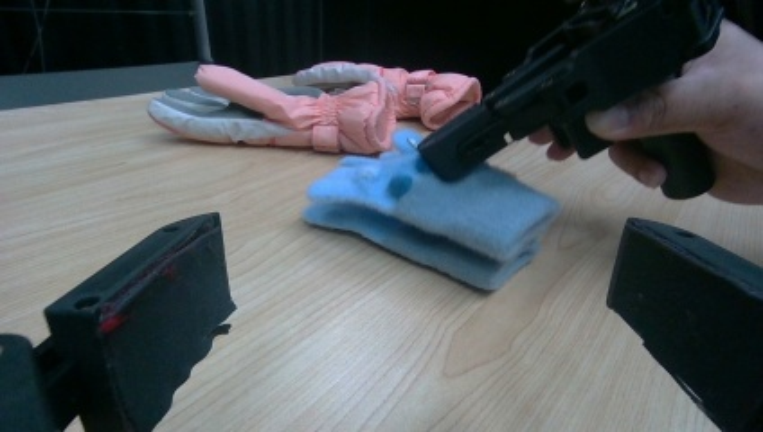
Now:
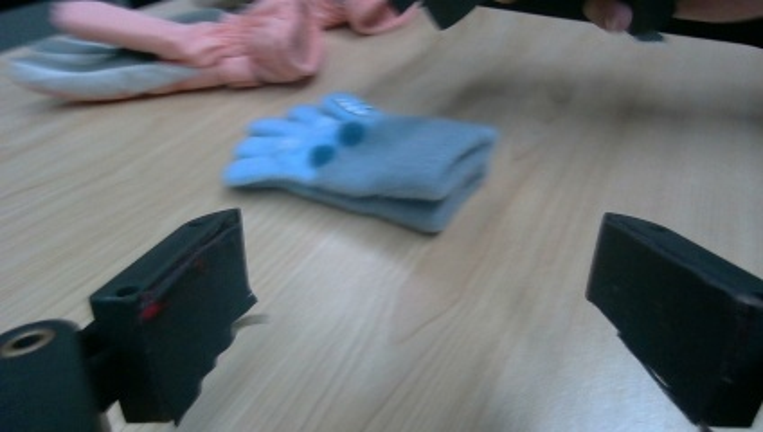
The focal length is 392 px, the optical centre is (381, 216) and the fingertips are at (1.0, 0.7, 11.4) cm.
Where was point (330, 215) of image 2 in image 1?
[393, 263]
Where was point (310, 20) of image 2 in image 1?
[389, 110]
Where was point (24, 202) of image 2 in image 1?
[133, 206]
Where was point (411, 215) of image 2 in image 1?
[469, 271]
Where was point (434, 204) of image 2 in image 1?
[494, 264]
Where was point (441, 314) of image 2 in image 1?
[490, 361]
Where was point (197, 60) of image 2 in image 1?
[295, 123]
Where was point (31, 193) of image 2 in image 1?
[140, 200]
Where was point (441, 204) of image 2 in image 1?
[499, 267]
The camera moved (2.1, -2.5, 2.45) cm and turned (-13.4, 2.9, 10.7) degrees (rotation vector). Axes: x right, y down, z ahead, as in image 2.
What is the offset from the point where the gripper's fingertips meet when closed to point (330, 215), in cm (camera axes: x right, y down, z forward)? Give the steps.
In image 1: (393, 263)
Lens distortion: small
Without the rotation = (393, 263) rotated by (13.4, -2.9, -10.7) degrees = (373, 170)
Parallax in y = 170 − 215 = -45 px
Pixels from centre = 170 − 216 = -46 px
Depth = (focal length × move down − pixels from centre × move ahead) ÷ parallax = (392 × (-2.5) − (-46) × 2.45) ÷ (-45) = (-980 − (-112.7)) ÷ (-45) = -867.3 ÷ (-45) = 19.3 cm
Right of the camera = (x − centre x) × depth ÷ focal length = (330 − 381) × 19.3 ÷ 392 = -2.5 cm
Down from the camera = (y − centre y) × depth ÷ focal length = (215 − 216) × 19.3 ÷ 392 = 0.0 cm
Offset = (right, down, depth) − fingertips = (-2.5, 0.0, 19.3) − (1.0, 0.7, 11.4) = (-3.5, -0.7, 7.9) cm
Between the fingers? no
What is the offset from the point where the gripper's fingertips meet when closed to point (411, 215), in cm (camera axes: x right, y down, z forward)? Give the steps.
In image 1: (469, 271)
Lens distortion: small
Without the rotation = (469, 271) rotated by (13.4, -2.9, -10.7) degrees = (448, 164)
Parallax in y = 164 − 215 = -51 px
Pixels from centre = 164 − 216 = -52 px
Depth = (focal length × move down − pixels from centre × move ahead) ÷ parallax = (392 × (-2.5) − (-52) × 2.45) ÷ (-51) = (-980 − (-127.4)) ÷ (-51) = -852.6 ÷ (-51) = 16.7 cm
Right of the camera = (x − centre x) × depth ÷ focal length = (411 − 381) × 16.7 ÷ 392 = 1.3 cm
Down from the camera = (y − centre y) × depth ÷ focal length = (215 − 216) × 16.7 ÷ 392 = 0.0 cm
Offset = (right, down, depth) − fingertips = (1.3, 0.0, 16.7) − (1.0, 0.7, 11.4) = (0.3, -0.7, 5.3) cm
Between the fingers? no
